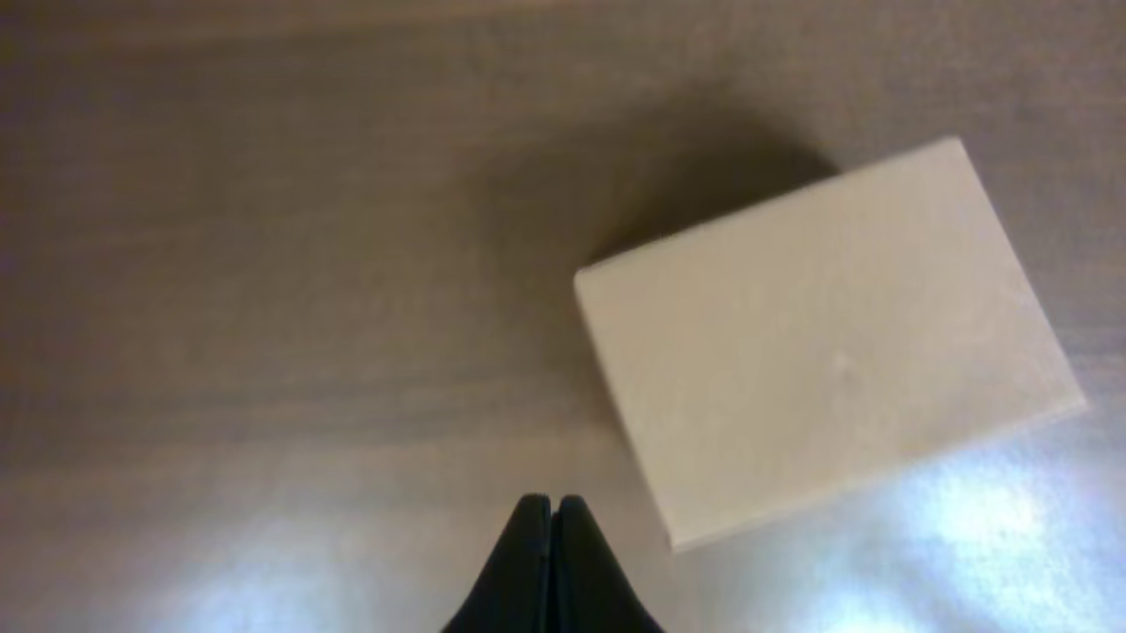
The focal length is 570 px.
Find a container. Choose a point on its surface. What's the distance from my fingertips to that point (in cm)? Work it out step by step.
Where the fingertips would meet: pixel (559, 520), depth: about 9.5 cm
Container: pixel (827, 359), depth: about 27.4 cm
Forward = object depth - fingertip depth = 27.4 - 9.5 = 17.9 cm
Right of the fingertips: about 12.7 cm
Down from the fingertips: about -1.4 cm
Straight-line distance = sqrt(forward^2 + right^2 + down^2) = sqrt(17.9^2 + 12.7^2 + (-1.4)^2) = 22.0 cm
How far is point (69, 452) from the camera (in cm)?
38.4
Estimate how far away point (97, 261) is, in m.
0.376
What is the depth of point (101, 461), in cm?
38.4
